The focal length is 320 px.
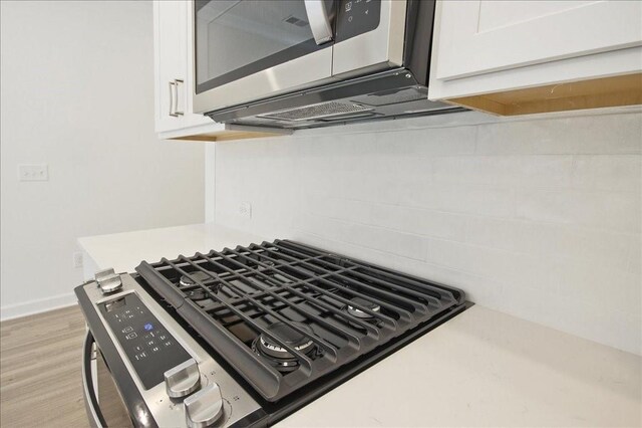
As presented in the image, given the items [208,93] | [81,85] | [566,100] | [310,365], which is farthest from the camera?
[81,85]

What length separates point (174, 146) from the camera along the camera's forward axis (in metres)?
2.85

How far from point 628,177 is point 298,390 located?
26.4 inches

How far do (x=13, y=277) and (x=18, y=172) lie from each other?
0.74 metres

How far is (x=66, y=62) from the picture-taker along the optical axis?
2297mm

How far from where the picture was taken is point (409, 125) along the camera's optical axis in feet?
2.87

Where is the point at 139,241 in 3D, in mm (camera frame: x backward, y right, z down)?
(-1334, -744, 113)

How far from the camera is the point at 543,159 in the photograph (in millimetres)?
668

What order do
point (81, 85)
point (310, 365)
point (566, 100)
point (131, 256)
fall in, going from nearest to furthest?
point (310, 365) → point (566, 100) → point (131, 256) → point (81, 85)

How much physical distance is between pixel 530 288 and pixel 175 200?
9.34 feet

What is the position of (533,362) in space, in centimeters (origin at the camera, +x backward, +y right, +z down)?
(-57, 37, 26)

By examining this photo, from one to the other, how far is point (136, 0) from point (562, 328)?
10.7ft

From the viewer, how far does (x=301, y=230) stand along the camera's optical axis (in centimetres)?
124

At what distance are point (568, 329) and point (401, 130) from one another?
59 cm

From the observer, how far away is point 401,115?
85 cm

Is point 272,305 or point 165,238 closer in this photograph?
point 272,305

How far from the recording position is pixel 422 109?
0.76 metres

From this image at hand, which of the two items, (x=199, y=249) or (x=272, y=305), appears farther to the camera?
(x=199, y=249)

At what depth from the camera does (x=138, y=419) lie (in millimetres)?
408

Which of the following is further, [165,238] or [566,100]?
[165,238]

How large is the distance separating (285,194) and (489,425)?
1017mm

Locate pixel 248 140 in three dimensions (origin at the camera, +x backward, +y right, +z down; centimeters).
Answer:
(-149, -33, -34)

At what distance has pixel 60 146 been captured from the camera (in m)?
2.34
